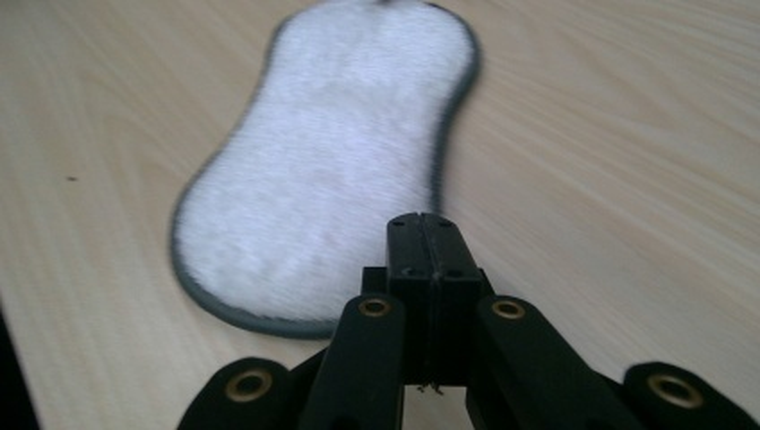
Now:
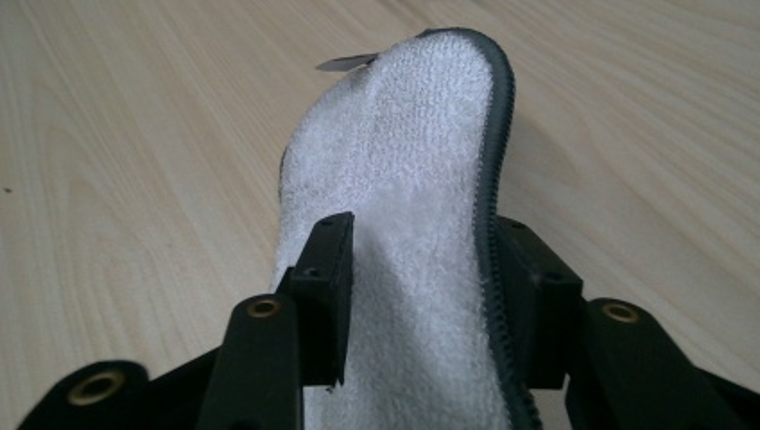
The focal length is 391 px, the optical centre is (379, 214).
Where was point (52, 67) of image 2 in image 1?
[100, 62]
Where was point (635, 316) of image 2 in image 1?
on the gripper
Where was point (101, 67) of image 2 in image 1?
[153, 59]
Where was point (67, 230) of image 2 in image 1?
[145, 211]
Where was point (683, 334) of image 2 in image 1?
out of view
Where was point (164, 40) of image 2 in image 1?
[216, 31]
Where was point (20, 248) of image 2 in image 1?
[96, 233]
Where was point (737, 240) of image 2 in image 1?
out of view
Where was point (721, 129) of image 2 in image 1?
out of view
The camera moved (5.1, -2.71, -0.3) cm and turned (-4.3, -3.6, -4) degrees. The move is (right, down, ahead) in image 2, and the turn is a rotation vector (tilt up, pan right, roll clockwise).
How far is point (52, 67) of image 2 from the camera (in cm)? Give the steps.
Same point in image 1: (100, 62)
Lens distortion: small
Corrected for the turn = (100, 62) rotated by (4.3, 3.6, 4) degrees = (139, 16)
Shift in x = 139 - 52 = 87 px
Pixels from centre = 139 - 379 = -240 px
Depth = (focal length * move right - pixels from centre * move ahead) / shift = (391 * 5.1 - (-240) * (-0.3)) / 87 = (1994.1 - 72) / 87 = 1922.1 / 87 = 22.1 cm
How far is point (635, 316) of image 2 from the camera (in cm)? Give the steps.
Same point in image 1: it moves with the camera, so can't triangulate
Depth by eye ≈ 6.5 cm
